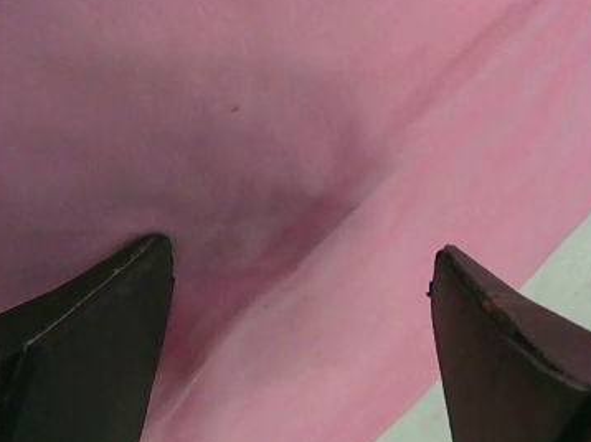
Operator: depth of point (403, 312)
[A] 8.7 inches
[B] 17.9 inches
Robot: [A]
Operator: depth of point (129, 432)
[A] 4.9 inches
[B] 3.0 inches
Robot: [A]
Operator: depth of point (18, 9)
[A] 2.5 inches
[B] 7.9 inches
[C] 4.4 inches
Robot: [C]
